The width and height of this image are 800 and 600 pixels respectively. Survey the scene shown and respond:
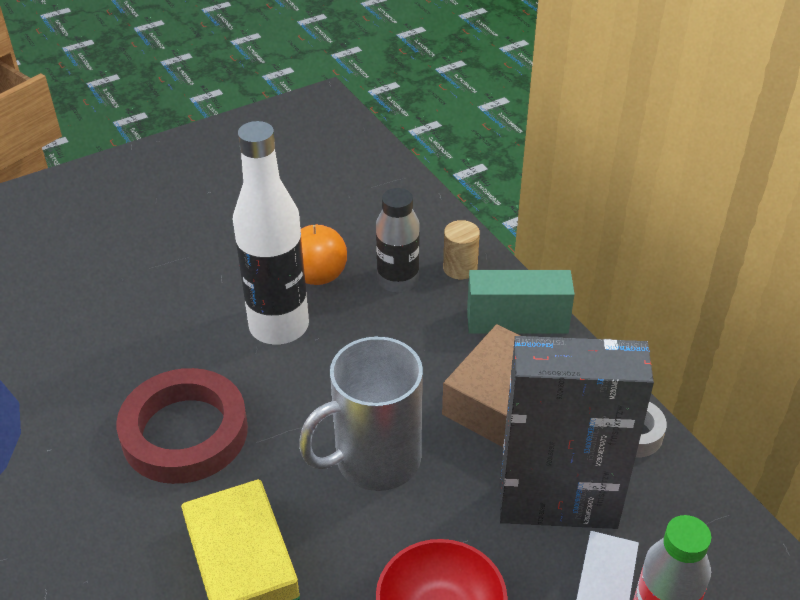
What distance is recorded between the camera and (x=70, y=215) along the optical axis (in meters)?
1.18

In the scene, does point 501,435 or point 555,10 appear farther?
point 555,10

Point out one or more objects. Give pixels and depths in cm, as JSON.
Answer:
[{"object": "bottle", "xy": [397, 242], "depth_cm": 104.3}, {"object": "cylinder", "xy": [460, 249], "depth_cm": 107.5}]

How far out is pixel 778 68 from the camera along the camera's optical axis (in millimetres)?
1153

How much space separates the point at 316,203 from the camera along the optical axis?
1.20 m

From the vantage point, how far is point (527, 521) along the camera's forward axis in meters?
0.89

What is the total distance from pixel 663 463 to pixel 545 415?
199 millimetres

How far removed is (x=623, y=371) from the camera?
76.3 centimetres

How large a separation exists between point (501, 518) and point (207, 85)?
2.01 meters

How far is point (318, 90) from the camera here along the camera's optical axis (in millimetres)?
1358

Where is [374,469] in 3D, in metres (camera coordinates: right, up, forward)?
(-0.021, -0.143, 0.893)

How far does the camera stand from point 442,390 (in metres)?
1.00

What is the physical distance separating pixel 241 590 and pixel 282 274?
11.70 inches

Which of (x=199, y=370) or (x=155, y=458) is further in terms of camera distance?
(x=199, y=370)

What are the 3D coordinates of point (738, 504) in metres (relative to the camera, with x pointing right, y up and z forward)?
(0.288, -0.174, 0.903)

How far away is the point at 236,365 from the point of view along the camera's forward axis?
1020 mm

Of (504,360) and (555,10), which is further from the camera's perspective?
(555,10)

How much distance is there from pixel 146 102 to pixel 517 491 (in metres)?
2.01
